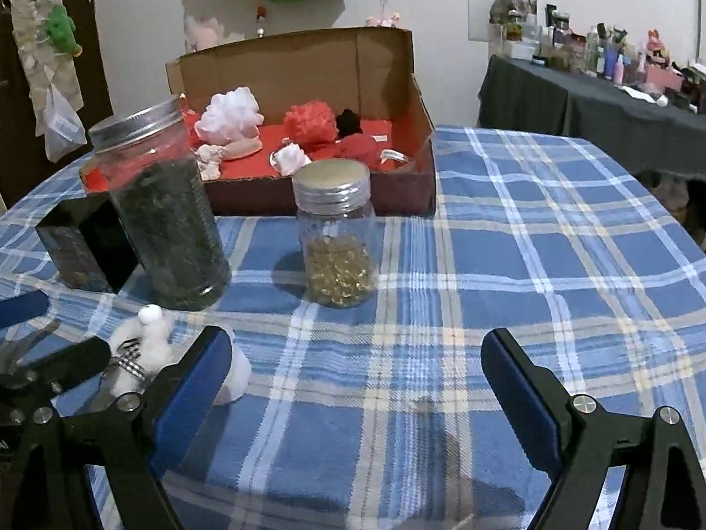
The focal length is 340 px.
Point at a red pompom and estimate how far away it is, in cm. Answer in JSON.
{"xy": [309, 123], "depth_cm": 36.1}
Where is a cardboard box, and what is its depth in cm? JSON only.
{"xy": [361, 70], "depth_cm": 43.7}
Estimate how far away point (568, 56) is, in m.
0.90
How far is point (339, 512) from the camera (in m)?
0.10
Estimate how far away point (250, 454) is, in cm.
12.5
